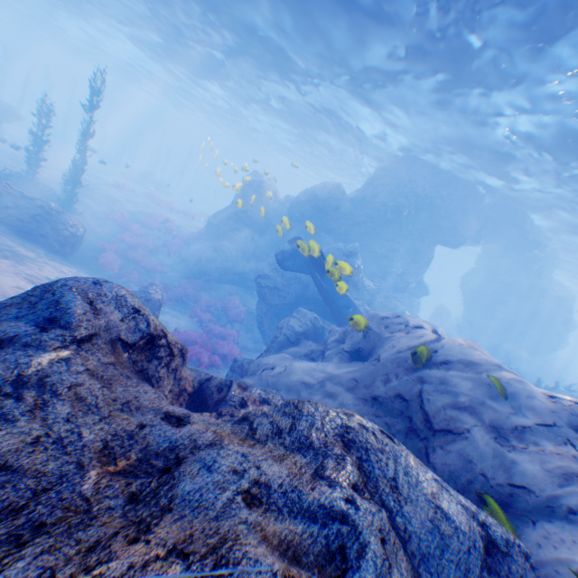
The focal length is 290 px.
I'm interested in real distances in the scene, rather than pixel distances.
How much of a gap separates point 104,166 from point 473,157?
136 feet

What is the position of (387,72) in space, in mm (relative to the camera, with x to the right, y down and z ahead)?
(4569, -9993, 13352)

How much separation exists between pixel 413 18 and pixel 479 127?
6.79 meters

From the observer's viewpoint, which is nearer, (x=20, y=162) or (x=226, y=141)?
(x=20, y=162)

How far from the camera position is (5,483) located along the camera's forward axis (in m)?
1.50

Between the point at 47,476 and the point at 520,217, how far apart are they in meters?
28.9

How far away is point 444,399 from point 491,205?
78.6ft

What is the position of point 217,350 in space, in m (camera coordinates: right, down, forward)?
(-2.89, 2.49, 11.65)

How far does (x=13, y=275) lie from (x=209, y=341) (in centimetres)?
720

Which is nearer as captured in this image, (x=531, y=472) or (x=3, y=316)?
(x=3, y=316)

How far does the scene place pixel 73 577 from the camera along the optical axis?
119 centimetres

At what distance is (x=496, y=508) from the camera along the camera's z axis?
3449mm

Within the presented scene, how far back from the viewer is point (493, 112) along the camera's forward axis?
41.2 ft

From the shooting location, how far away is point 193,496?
1725 mm

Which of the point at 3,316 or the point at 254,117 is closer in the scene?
the point at 3,316

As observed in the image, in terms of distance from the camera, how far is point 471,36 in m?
9.45

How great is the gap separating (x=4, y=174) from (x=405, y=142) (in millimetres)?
24781

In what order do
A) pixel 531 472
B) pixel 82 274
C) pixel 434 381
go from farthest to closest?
pixel 82 274 → pixel 434 381 → pixel 531 472

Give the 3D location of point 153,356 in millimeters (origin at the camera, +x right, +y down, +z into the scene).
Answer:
(-1506, 745, 3201)

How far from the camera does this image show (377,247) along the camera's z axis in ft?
74.3

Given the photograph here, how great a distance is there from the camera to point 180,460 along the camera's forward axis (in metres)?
2.03

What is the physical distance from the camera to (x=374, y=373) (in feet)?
20.1

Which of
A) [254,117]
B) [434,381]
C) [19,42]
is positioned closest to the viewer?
[434,381]
